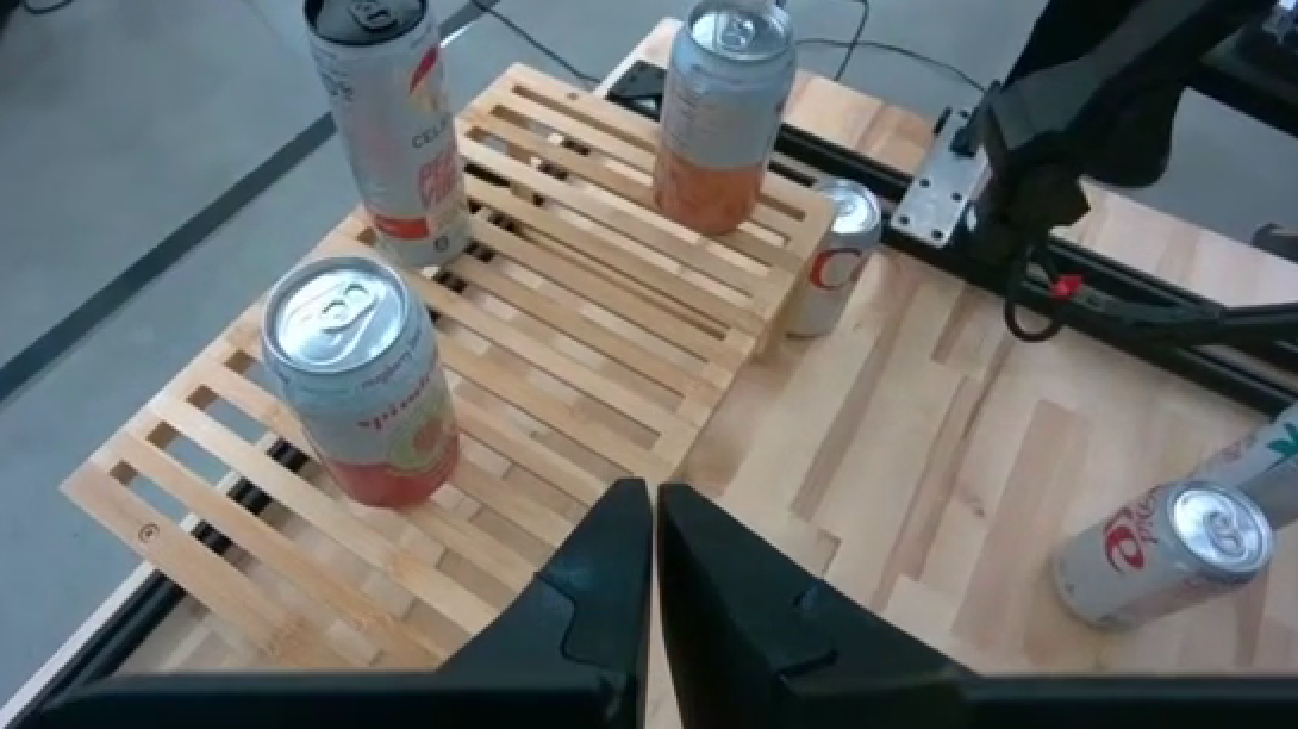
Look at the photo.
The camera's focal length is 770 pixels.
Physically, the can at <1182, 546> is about 4.9 inches in length.
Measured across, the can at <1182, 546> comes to 2.6 inches.
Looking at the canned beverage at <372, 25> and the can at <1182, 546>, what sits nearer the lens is the canned beverage.
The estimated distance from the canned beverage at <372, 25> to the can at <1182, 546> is 19.6 inches.
